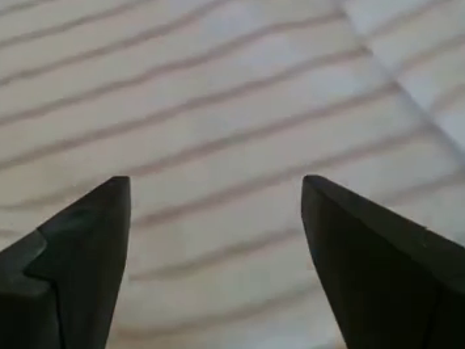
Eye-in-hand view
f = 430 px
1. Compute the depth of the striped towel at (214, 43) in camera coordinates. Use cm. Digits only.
29.7
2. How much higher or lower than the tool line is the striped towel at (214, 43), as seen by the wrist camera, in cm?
up: 0.7
